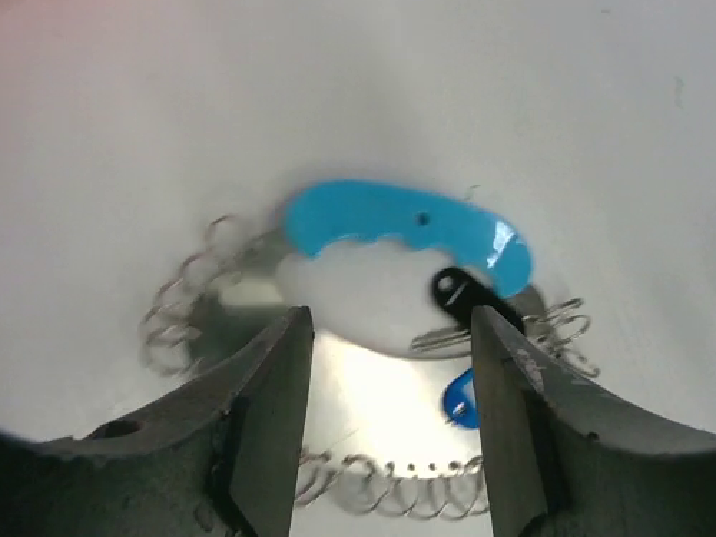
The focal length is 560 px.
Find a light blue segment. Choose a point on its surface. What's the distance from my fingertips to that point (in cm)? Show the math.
Where the fingertips would meet: pixel (389, 318), depth ≈ 14.9 cm
Light blue segment: pixel (337, 211), depth ≈ 23.7 cm
Ahead = object depth - fingertip depth = 23.7 - 14.9 = 8.8 cm
Right of the fingertips ≈ -2.3 cm
Down from the fingertips ≈ -3.4 cm
Distance = √(ahead² + right² + down²) = √(8.8² + (-2.3)² + (-3.4)²) = 9.7 cm
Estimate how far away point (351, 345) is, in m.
0.239
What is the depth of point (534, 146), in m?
0.271
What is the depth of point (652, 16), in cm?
29.7
